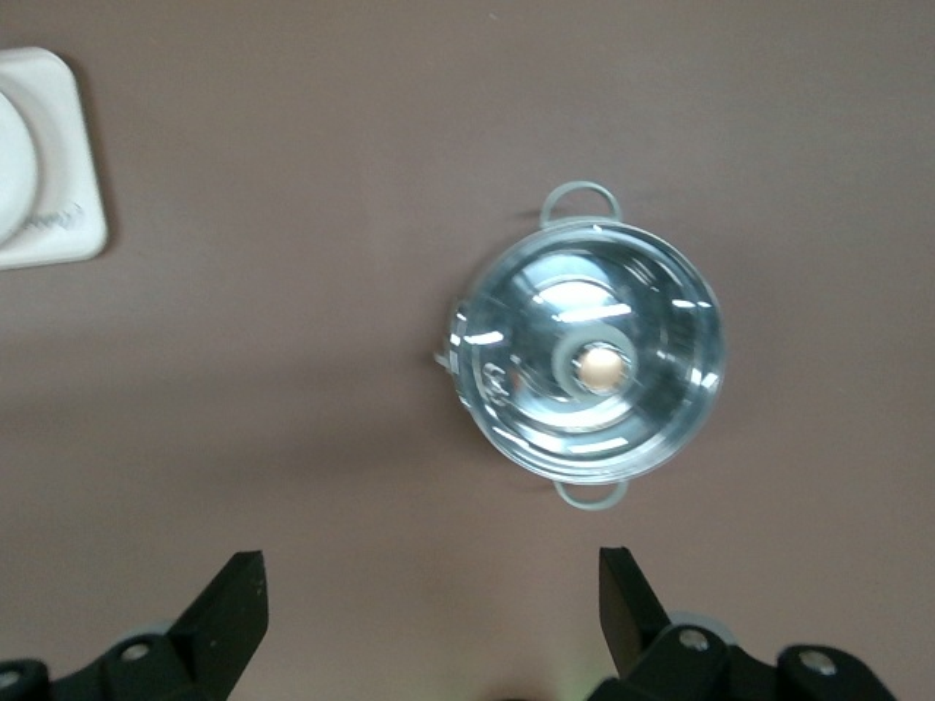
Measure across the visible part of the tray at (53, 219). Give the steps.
Real span ≈ 22.5 cm
Edge pixels: (54, 53), (54, 263)
Apparent span = 263 - 53 = 210 px
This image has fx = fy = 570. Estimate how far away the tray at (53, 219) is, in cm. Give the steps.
Distance = focal length · real span / apparent span = 570 · 22.5 / 210 = 61.1 cm
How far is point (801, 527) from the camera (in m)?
0.67
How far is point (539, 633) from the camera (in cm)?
70.0
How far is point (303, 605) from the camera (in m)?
0.70
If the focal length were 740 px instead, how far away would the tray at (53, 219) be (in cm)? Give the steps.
Distance = focal length · real span / apparent span = 740 · 22.5 / 210 = 79.3 cm
